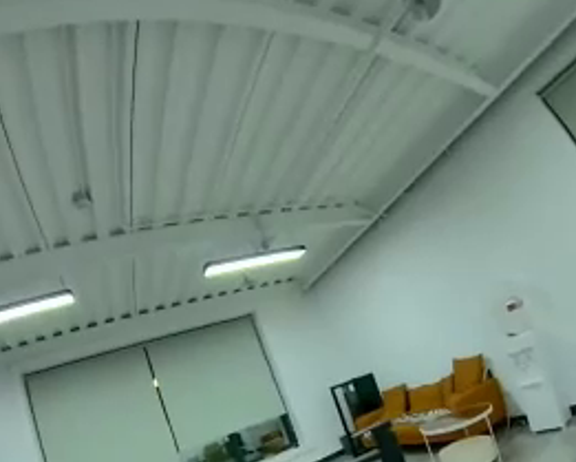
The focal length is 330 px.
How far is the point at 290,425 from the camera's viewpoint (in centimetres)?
421.7

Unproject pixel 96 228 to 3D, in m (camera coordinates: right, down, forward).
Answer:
(-1.571, -0.103, 2.586)

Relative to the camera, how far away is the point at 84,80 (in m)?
1.64

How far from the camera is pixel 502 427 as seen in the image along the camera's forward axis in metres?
2.70

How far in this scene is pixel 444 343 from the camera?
3442 millimetres

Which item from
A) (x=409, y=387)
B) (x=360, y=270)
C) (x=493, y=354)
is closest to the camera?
(x=493, y=354)

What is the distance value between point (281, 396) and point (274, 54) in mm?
4157

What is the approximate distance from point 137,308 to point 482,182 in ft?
13.81

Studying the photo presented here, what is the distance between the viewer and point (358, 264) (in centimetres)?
457.6

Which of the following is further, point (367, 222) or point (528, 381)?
point (367, 222)

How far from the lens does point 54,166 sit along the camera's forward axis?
1946 mm

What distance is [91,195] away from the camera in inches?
90.04

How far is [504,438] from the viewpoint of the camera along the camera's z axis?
7.956 feet

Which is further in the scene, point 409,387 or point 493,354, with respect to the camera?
point 409,387

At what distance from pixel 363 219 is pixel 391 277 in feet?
2.56

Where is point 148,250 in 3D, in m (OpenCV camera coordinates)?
(-1.200, 0.124, 2.808)

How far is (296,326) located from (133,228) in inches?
121.90

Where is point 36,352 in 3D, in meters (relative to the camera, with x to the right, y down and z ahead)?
(-3.312, 1.356, 3.448)

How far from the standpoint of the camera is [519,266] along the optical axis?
9.236 feet

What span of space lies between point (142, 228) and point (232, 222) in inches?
33.66

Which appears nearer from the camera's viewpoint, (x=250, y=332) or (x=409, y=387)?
(x=409, y=387)

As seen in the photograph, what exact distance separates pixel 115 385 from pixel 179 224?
2.48 m

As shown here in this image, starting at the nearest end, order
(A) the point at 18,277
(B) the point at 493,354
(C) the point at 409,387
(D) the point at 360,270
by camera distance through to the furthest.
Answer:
1. (A) the point at 18,277
2. (B) the point at 493,354
3. (C) the point at 409,387
4. (D) the point at 360,270
